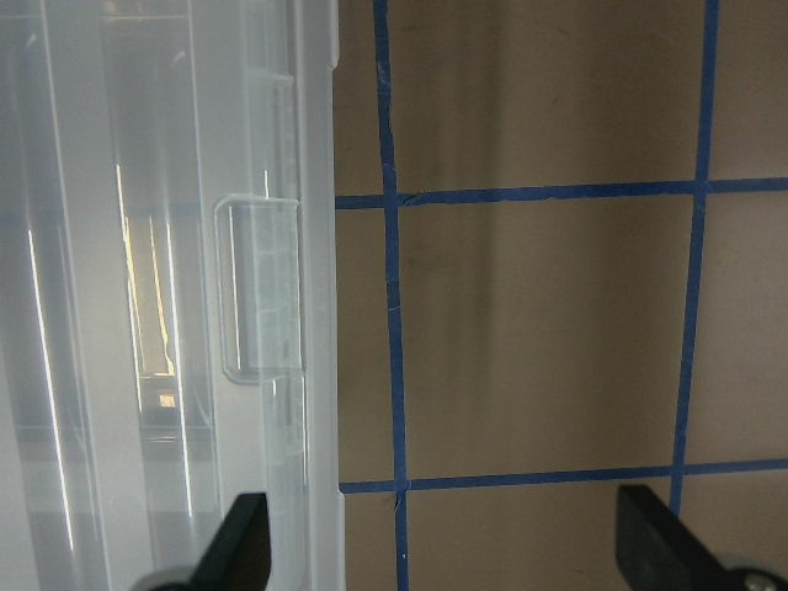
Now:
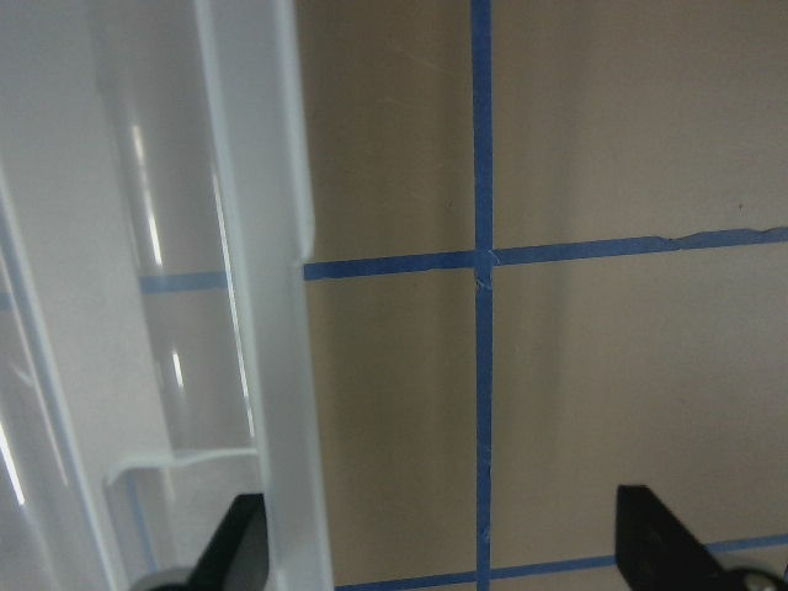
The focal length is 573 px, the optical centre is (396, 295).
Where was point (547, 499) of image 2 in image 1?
[734, 400]
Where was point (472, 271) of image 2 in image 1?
[691, 197]
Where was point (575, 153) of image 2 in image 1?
[771, 110]
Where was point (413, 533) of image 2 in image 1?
[623, 426]
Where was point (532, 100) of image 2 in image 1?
[743, 70]
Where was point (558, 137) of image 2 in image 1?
[759, 97]
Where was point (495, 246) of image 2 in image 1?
[709, 178]
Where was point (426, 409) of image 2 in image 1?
[645, 311]
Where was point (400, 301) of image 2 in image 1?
[636, 218]
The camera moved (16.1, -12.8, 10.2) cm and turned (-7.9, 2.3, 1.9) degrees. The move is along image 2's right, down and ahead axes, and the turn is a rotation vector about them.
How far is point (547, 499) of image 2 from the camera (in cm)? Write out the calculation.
Same point in image 1: (734, 400)
Lens distortion: small
With the camera's turn undone = (734, 400) rotated by (7.9, -2.3, -1.9) degrees = (701, 308)
Disparity in y = 308 − 499 = -191 px
Pixels from centre = 308 − 295 = 13 px
Depth = (focal length × move down − pixels from centre × move ahead) / disparity = (573 × (-12.8) − 13 × 10.2) / (-191) = (-7334.4 − 132.6) / (-191) = -7467 / (-191) = 39.1 cm
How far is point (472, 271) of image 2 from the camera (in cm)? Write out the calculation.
Same point in image 1: (691, 197)
Lens distortion: small
With the camera's turn undone = (691, 197) rotated by (7.9, -2.3, -1.9) degrees = (667, 106)
Disparity in x = 667 − 472 = 195 px
Pixels from centre = 667 − 396 = 271 px
Depth = (focal length × move right − pixels from centre × move ahead) / disparity = (573 × 16.1 − 271 × 10.2) / 195 = (9225.3 − 2764.2) / 195 = 6461.1 / 195 = 33.1 cm
